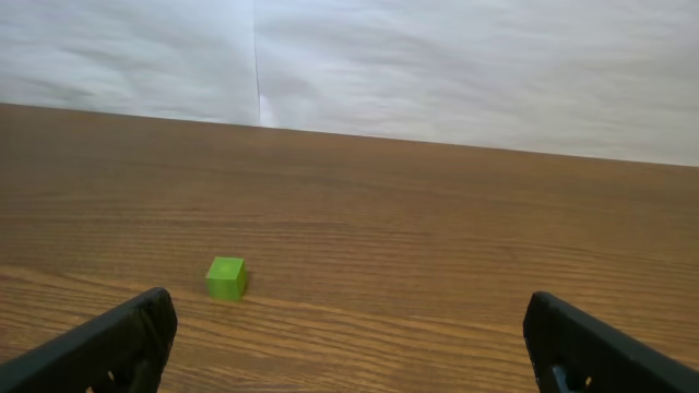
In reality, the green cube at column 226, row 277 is 0.033 meters wide.
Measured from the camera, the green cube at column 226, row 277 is 0.307 meters away.
